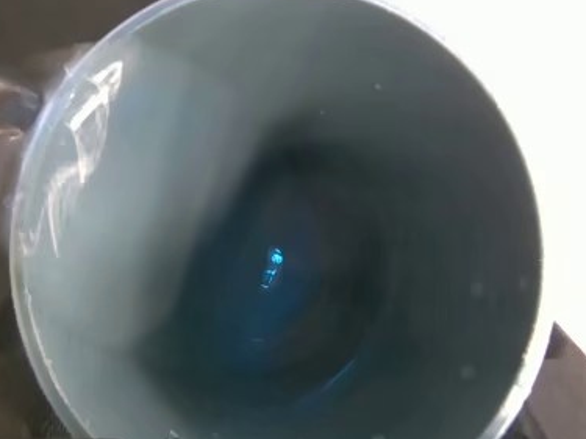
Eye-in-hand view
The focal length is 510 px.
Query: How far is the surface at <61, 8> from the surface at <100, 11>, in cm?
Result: about 3.2 centimetres
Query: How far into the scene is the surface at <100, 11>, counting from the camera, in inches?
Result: about 11.5 inches
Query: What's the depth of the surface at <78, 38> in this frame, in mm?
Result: about 282 millimetres
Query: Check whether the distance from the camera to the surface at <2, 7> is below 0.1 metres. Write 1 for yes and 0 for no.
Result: 0
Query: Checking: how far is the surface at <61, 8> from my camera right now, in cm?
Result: about 26.4 centimetres
